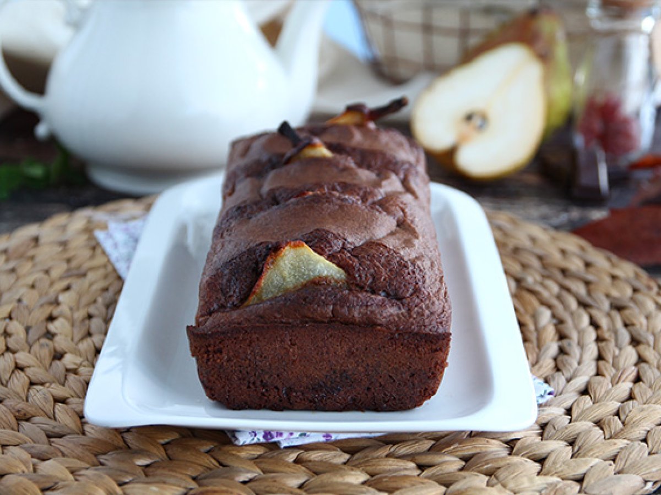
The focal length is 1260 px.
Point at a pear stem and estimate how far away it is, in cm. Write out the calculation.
Location: (380, 109)
Endpoints: (347, 110), (407, 103)
Size in the image = sqrt((407 - 347)^2 + (110 - 103)^2) = 60 px
Actual size ≈ 3.1 cm
Distance = focal length * actual size / size in the image = 1260 * 3.1 / 60 = 65.1 cm
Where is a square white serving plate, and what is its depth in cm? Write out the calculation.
Location: (171, 304)
Endpoints: (108, 331), (521, 341)
Size in the image = sqrt((521 - 108)^2 + (341 - 331)^2) = 413 px
Actual size ≈ 17.7 cm
Distance = focal length * actual size / size in the image = 1260 * 17.7 / 413 = 54.0 cm
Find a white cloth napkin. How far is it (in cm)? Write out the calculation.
Location: (120, 260)
Endpoints: (93, 234), (543, 402)
Size in the image = sqrt((543 - 93)^2 + (402 - 234)^2) = 480 px
Actual size ≈ 24.2 cm
Distance = focal length * actual size / size in the image = 1260 * 24.2 / 480 = 63.5 cm
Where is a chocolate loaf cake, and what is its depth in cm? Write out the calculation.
Location: (323, 274)
Endpoints: (309, 408), (341, 118)
Size in the image = sqrt((341 - 309)^2 + (408 - 118)^2) = 292 px
Actual size ≈ 11.9 cm
Distance = focal length * actual size / size in the image = 1260 * 11.9 / 292 = 51.3 cm
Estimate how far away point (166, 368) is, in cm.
53.6
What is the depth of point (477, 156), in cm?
79.0
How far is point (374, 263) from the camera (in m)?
0.52
